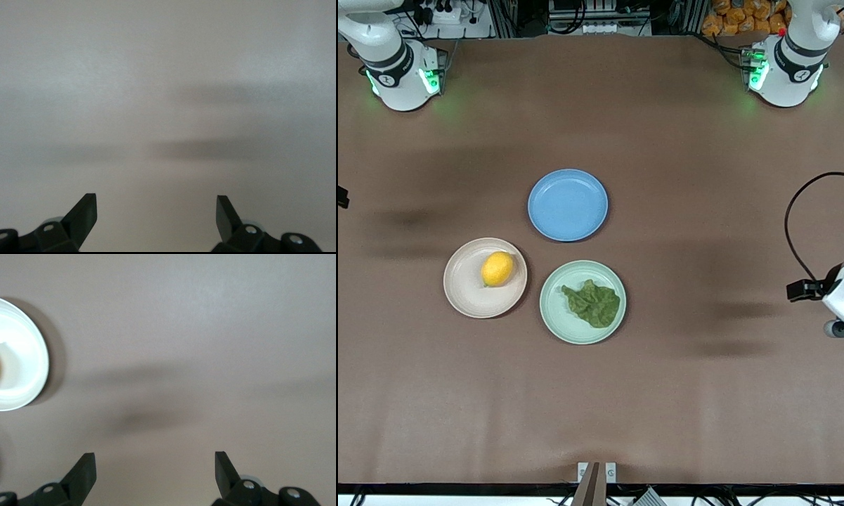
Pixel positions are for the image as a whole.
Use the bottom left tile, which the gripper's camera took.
Give the sideways, vertical and forward/back distances from the fingertips to the pale plate seen at column 26, row 359. Reply in plain English.
23.8cm to the left, 7.5cm up and 20.1cm forward to reach the pale plate seen at column 26, row 359.

